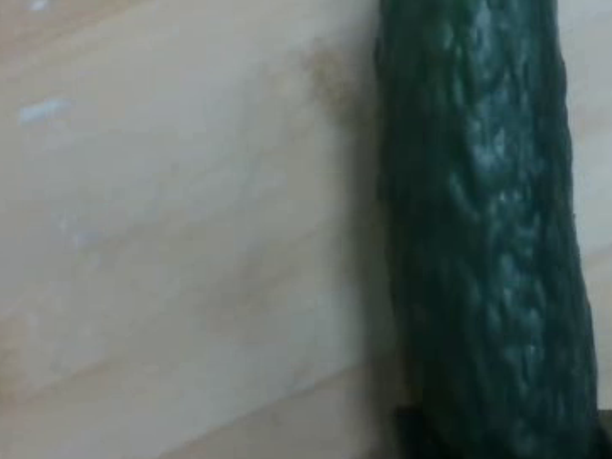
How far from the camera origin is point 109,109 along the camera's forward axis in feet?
0.773

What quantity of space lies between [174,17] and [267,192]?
4.6 cm

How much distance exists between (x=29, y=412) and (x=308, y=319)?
0.208 feet

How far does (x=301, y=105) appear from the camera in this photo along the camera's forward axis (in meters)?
0.236

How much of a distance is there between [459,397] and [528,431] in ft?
0.038

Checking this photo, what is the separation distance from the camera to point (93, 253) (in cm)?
22.9

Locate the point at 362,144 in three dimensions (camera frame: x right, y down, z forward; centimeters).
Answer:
(1.3, -1.9, 23.4)

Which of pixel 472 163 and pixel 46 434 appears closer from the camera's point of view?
pixel 472 163

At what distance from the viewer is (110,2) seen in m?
0.240

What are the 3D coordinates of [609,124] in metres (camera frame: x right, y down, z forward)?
(0.070, -0.024, 0.236)

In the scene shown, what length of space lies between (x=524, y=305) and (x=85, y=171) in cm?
11.5

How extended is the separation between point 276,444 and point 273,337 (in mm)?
23

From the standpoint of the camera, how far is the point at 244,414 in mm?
222

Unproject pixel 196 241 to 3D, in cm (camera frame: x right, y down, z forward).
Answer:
(-2.4, 0.3, 23.0)

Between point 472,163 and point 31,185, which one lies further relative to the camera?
point 31,185

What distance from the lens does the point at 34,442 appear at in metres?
0.221

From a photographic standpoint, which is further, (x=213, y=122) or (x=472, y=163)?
(x=213, y=122)

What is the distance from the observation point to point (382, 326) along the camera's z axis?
22.6 cm

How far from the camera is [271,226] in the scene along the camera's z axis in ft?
0.756

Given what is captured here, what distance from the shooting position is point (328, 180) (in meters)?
0.233
